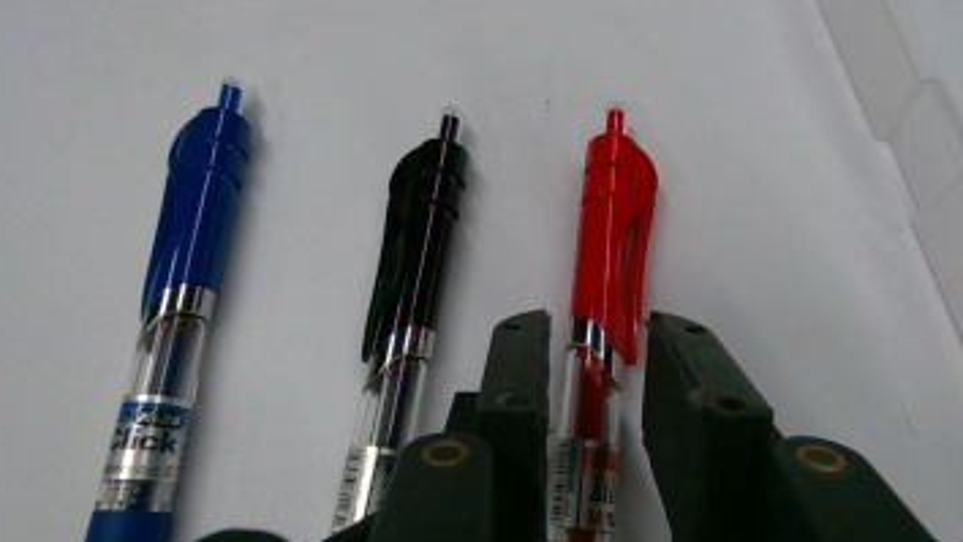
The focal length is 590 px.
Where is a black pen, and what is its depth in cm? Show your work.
Location: (428, 186)
Opposite edges: (367, 315), (434, 327)
Apparent span = √((434 − 367)² + (327 − 315)²) = 68 px
True span ≈ 1.4 cm
Distance = focal length × true span ÷ apparent span = 590 × 1.4 ÷ 68 = 12.1 cm
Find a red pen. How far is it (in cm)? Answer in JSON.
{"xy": [621, 181], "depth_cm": 12.8}
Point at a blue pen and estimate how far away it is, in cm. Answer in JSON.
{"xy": [129, 535], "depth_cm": 10.3}
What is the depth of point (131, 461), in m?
0.106
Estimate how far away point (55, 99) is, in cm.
14.6
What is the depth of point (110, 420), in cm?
11.9
